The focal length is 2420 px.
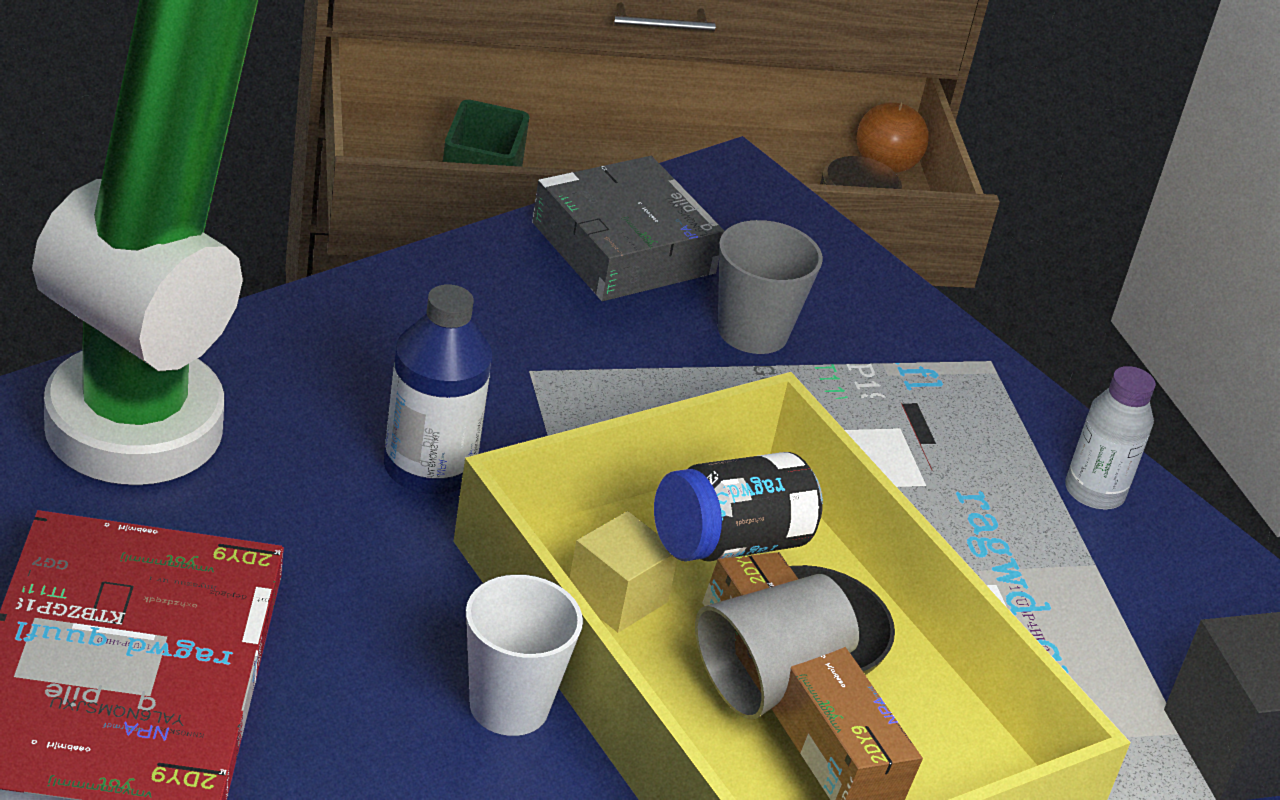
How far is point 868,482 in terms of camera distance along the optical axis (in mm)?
1643

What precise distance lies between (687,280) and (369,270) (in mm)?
250

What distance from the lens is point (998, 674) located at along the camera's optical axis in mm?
1563

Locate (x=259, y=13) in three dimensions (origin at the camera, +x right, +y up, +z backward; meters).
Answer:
(-0.538, 0.547, -3.430)

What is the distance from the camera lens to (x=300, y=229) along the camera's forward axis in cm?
262.6

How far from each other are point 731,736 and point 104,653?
391 mm

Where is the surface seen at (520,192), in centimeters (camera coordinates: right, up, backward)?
(-11.6, 20.1, -235.4)

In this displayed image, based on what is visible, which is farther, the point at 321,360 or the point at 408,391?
the point at 321,360

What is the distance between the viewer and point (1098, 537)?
5.703 feet

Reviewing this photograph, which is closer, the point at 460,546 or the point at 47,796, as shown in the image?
the point at 47,796

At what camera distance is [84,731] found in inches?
55.93

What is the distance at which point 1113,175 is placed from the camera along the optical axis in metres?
3.440

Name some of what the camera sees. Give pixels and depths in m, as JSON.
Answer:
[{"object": "bottle", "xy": [437, 395], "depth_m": 1.611}, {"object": "cup", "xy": [763, 283], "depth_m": 1.791}]

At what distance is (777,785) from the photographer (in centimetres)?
150.2

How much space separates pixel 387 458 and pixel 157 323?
0.672 feet

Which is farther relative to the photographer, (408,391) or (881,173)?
(881,173)

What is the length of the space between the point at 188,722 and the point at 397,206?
98.6cm

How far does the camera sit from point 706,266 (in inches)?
75.05
